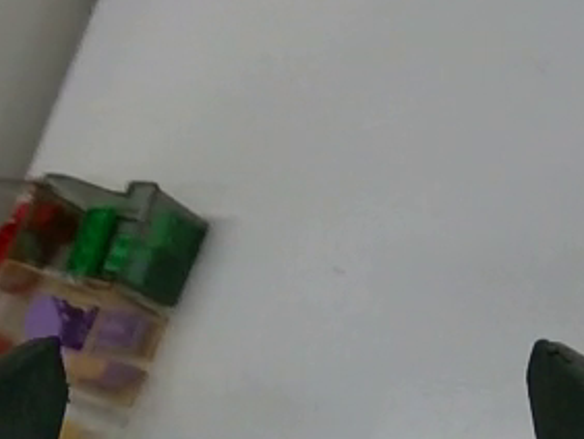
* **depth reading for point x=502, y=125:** 0.51m
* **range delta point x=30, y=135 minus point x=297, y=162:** 0.30m
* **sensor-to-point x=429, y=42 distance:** 0.59m
